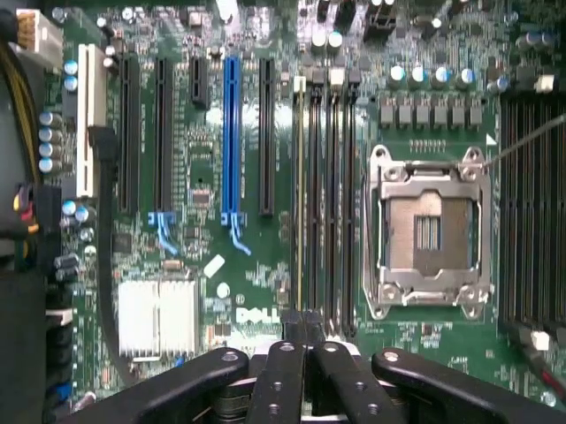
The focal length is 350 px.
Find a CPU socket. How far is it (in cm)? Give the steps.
Location: (430, 230)
Opposite edges: (428, 162), (428, 305)
Size in the image = 305 − 162 = 143 px
True size ≈ 8.4 cm
Depth = focal length × true size ÷ size in the image = 350 × 8.4 ÷ 143 = 20.6 cm
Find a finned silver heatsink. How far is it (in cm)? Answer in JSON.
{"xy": [157, 318], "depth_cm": 20.1}
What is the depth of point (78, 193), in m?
0.194
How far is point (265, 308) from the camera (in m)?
0.209
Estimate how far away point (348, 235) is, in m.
0.206
